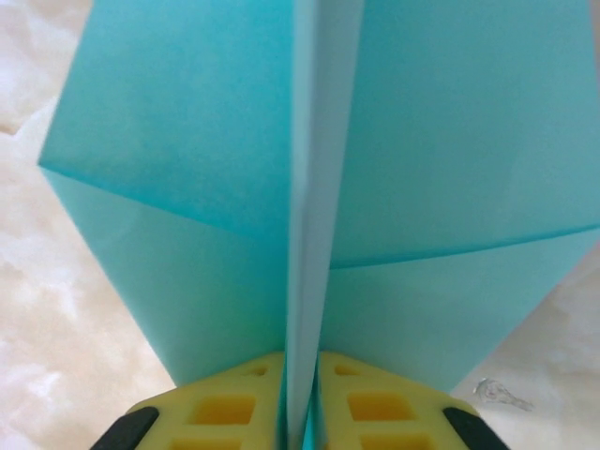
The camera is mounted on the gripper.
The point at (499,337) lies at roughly 8.4 cm from the camera.
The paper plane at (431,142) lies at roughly 7.2 cm from the camera.
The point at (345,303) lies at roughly 8.3 cm from the camera.
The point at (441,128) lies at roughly 7.1 cm from the camera.
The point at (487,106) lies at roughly 6.9 cm from the camera.
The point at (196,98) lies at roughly 7.5 cm from the camera.
